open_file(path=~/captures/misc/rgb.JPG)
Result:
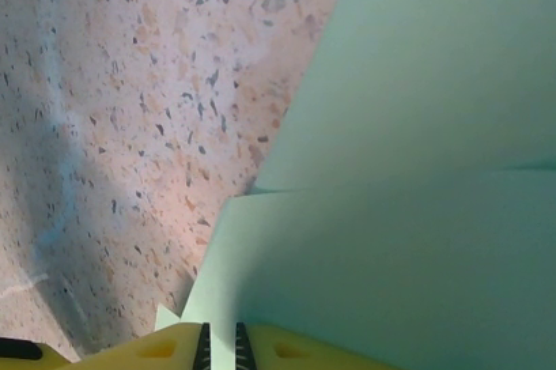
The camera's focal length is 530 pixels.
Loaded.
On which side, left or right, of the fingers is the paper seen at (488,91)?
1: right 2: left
1
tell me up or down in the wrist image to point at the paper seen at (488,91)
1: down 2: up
2
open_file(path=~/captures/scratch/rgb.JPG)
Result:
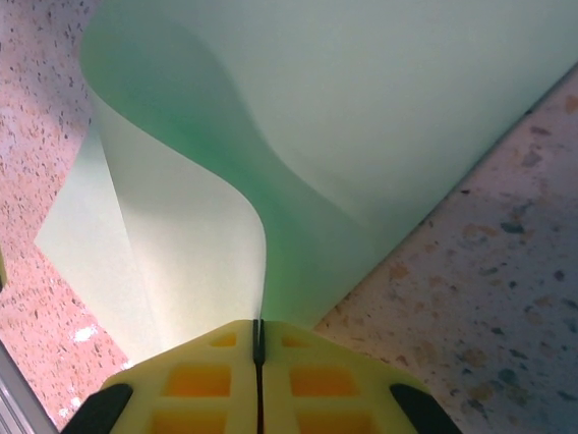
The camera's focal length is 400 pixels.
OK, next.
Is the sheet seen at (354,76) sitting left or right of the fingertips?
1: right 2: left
1
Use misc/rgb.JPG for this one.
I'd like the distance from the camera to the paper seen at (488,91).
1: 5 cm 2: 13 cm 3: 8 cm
1
